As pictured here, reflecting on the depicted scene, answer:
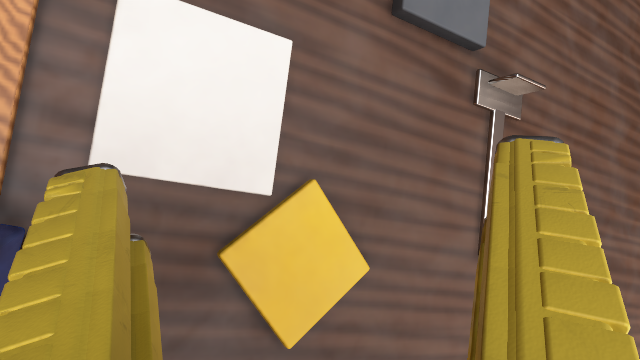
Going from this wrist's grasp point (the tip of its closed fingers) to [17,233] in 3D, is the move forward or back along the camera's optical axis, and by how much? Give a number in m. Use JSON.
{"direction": "forward", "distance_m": 0.025}

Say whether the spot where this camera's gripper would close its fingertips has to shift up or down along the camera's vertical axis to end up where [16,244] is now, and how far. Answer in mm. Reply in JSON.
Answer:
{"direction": "down", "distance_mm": 19}

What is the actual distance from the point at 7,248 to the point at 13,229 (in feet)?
0.100

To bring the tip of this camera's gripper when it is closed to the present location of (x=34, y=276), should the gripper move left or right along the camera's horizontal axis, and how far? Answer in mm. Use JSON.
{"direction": "left", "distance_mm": 58}

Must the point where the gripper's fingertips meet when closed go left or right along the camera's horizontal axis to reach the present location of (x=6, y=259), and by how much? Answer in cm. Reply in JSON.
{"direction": "left", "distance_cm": 11.7}

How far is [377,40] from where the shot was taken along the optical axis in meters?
0.298

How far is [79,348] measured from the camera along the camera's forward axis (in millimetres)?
73

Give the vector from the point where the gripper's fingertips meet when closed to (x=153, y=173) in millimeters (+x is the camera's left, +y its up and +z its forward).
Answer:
(85, 11, 72)

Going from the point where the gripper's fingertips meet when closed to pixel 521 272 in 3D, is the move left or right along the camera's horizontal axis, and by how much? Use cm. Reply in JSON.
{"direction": "right", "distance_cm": 4.3}

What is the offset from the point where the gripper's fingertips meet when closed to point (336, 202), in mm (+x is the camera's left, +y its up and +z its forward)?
(-15, -7, 132)

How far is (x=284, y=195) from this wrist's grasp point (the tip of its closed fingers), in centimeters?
11.4

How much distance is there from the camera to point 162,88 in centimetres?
22.2

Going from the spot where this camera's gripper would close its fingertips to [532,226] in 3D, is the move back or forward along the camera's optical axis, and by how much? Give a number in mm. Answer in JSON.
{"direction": "back", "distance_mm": 55}

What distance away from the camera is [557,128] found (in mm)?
407

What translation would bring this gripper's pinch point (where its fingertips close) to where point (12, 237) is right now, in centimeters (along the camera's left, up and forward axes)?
(11.6, -1.4, 1.3)

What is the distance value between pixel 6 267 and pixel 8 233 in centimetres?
1.4

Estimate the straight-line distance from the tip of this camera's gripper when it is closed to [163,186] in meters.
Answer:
0.112

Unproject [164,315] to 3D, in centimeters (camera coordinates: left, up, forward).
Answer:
(8.4, -7.3, 22.3)

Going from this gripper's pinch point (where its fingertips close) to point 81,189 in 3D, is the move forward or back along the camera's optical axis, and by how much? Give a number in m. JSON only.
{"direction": "back", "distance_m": 0.026}
